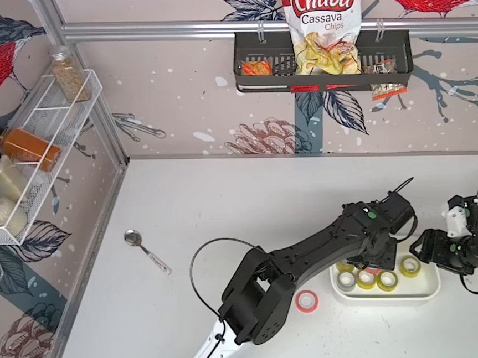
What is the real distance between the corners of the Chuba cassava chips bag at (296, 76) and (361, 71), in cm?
14.5
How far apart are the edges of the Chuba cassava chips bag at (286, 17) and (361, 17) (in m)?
0.16
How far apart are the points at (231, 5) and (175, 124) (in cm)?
40.2
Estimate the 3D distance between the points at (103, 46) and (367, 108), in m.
0.72
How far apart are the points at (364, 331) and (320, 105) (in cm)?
62.4
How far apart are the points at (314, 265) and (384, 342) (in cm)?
37.2
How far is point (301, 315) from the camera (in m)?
0.92
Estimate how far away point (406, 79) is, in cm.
92.5
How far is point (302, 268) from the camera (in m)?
0.61
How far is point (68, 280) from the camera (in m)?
1.00
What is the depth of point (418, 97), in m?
1.15
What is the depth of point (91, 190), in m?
1.16
